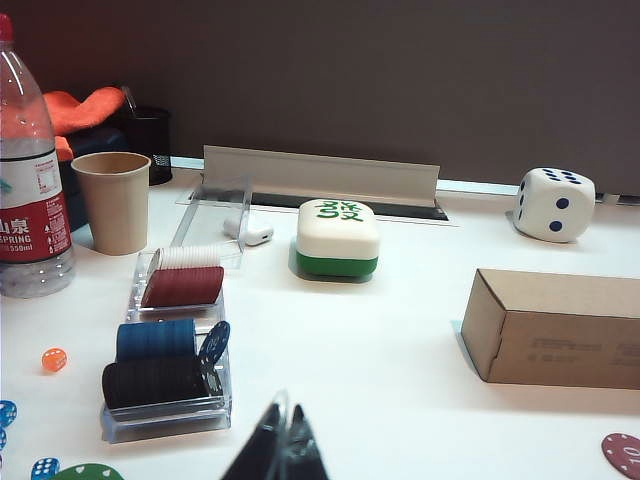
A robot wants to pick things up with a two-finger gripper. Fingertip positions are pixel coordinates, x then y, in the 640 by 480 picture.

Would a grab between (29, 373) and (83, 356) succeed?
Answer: Yes

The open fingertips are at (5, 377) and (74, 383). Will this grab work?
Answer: No

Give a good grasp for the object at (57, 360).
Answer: [[27, 371], [84, 355]]

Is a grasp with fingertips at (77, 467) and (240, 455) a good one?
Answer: No

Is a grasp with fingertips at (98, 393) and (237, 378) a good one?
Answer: Yes

